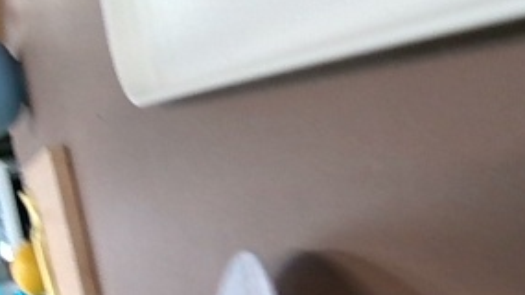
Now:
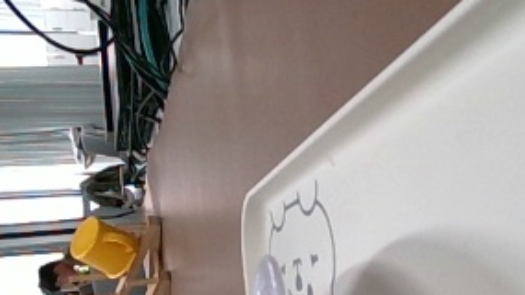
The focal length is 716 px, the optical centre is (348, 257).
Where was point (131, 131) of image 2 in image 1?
out of view
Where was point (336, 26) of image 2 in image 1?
out of view
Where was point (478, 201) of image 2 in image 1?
out of view
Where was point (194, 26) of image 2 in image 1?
out of view
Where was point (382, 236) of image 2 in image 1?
out of view
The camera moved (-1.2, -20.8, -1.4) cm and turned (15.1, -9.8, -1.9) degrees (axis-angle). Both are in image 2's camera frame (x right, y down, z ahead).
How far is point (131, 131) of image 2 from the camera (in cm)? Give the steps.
Same point in image 1: out of view, so can't triangulate
Depth by eye: about 104.7 cm
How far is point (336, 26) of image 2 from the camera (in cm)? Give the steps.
Same point in image 1: out of view, so can't triangulate
Depth by eye: about 28.8 cm
